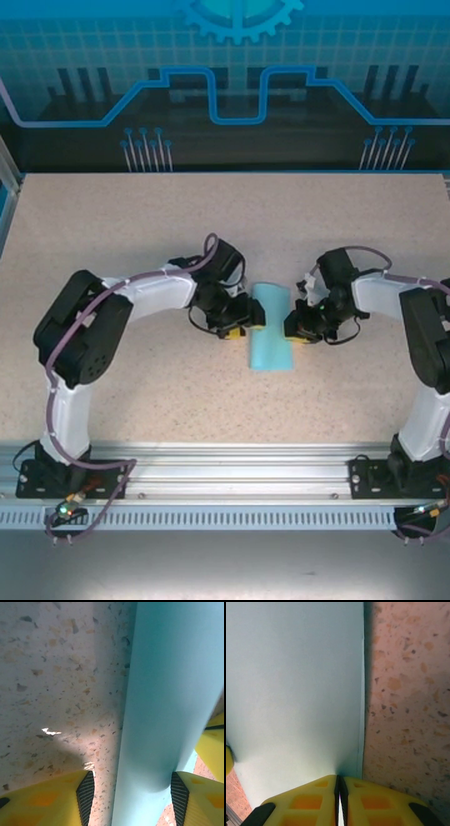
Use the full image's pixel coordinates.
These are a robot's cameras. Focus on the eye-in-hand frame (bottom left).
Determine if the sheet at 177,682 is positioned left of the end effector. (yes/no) no
